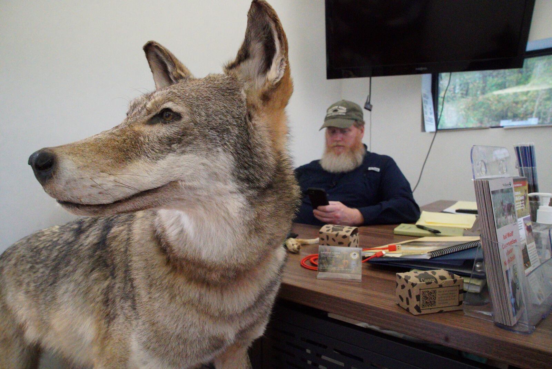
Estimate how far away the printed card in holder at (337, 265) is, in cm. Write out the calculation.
Edges: (318, 263), (361, 263)
Physical span across the view ≈ 13.6 cm
Span in the image = 361 - 318 = 43 px
Focal length ≈ 310 px
Distance = focal length × physical span / span in the image = 310 × 13.6 / 43 = 98.0 cm
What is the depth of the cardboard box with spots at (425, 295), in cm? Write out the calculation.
Edges: (395, 292), (463, 292)
Physical span across the view ≈ 15.9 cm
Span in the image = 463 - 395 = 68 px
Distance = focal length × physical span / span in the image = 310 × 15.9 / 68 = 72.5 cm
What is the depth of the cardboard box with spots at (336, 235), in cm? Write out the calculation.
Edges: (319, 234), (358, 237)
Physical span across the view ≈ 14.2 cm
Span in the image = √((358 - 319)² + (237 - 234)²) = 39 px
Distance = focal length × physical span / span in the image = 310 × 14.2 / 39 = 112.9 cm
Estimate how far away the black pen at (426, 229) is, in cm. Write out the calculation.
Edges: (415, 225), (440, 233)
Physical span across the view ≈ 11.9 cm
Span in the image = √((440 - 415)² + (233 - 225)²) = 26 px
Distance = focal length × physical span / span in the image = 310 × 11.9 / 26 = 141.9 cm
